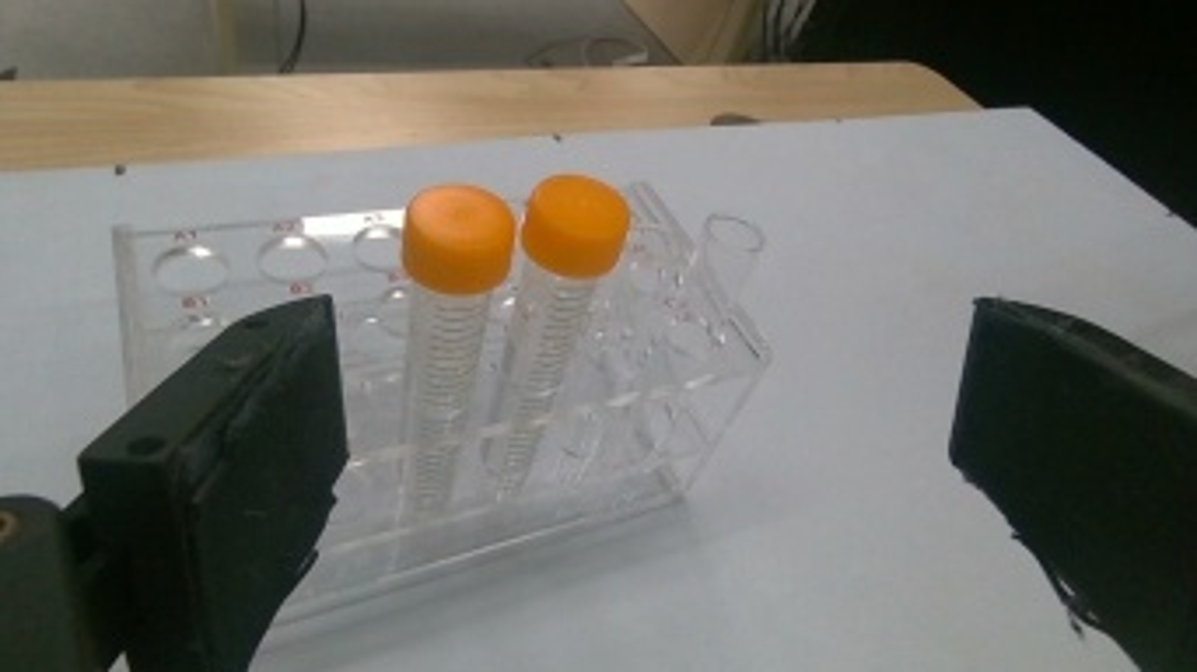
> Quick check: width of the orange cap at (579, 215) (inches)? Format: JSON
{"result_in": 0.8}
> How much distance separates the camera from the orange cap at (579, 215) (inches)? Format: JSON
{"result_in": 5.9}
